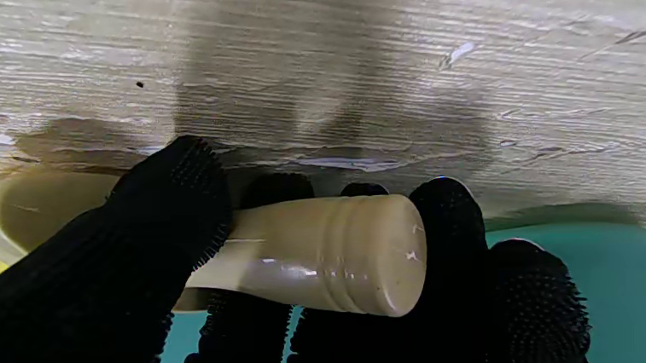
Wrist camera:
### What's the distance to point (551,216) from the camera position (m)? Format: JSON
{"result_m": 0.148}

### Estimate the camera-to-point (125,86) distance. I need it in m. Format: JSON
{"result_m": 0.082}

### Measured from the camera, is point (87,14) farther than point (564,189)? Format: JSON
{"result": false}

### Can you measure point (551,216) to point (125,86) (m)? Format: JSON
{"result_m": 0.128}

